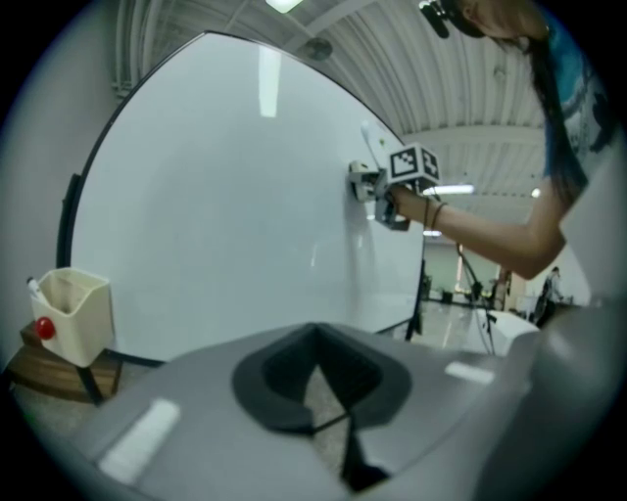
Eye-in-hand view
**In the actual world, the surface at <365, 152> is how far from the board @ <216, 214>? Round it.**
49 centimetres

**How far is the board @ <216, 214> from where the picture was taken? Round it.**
23 centimetres

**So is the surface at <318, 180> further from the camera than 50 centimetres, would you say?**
No

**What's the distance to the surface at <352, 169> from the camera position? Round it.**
36 centimetres

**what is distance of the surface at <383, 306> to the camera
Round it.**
50 centimetres

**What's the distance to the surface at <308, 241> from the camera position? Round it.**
32 centimetres

